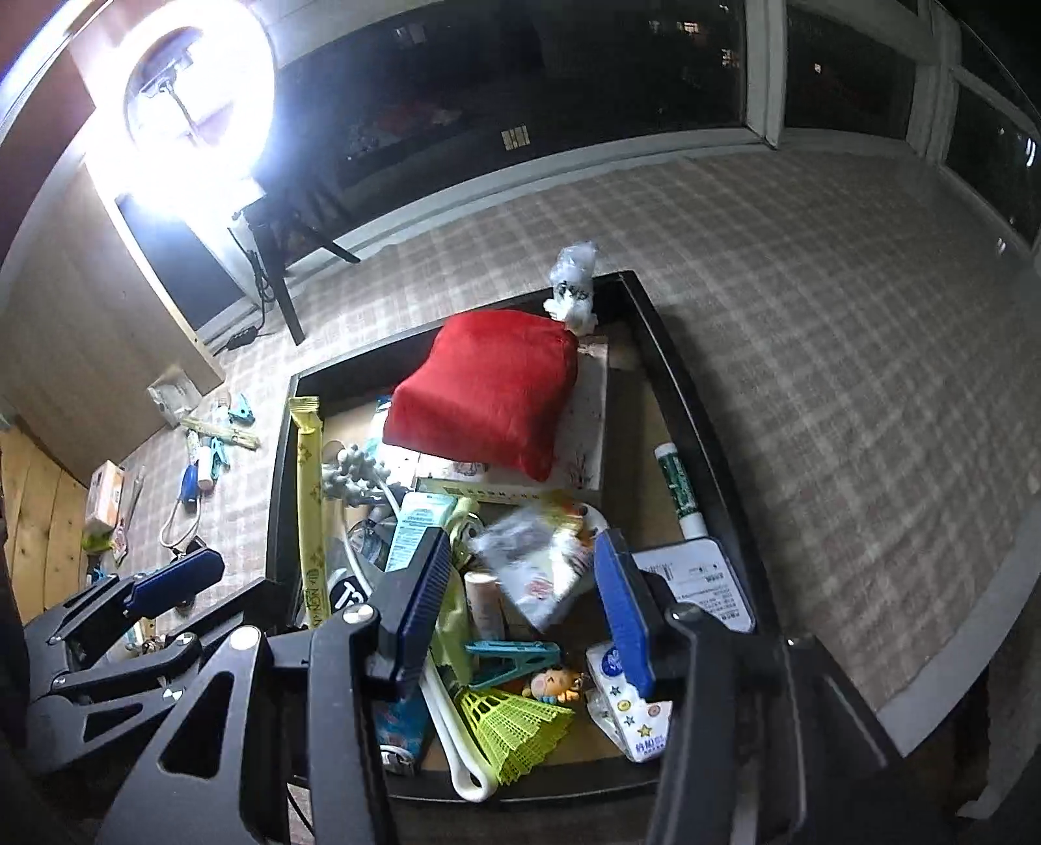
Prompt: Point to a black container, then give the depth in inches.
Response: (658, 338), 10.3 in

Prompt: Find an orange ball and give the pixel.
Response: not in frame

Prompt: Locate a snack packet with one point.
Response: (539, 565)

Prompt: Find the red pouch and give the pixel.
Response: (488, 389)

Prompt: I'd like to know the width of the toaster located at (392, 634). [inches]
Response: not found

